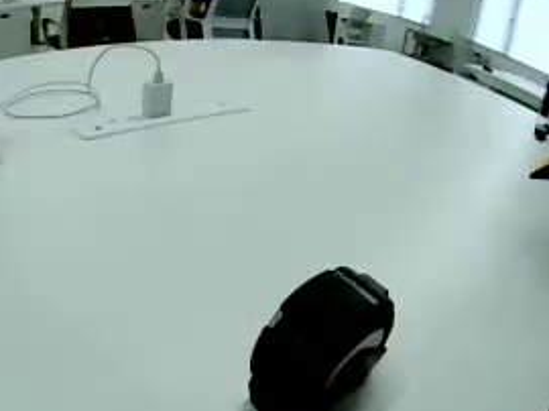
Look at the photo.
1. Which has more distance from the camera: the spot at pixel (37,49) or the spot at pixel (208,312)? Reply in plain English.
The spot at pixel (37,49), it's more distant.
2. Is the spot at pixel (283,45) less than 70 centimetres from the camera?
no
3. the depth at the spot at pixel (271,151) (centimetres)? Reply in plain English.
57.6 centimetres from the camera.
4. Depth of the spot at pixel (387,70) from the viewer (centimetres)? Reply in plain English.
Somewhere near 136.8 centimetres.
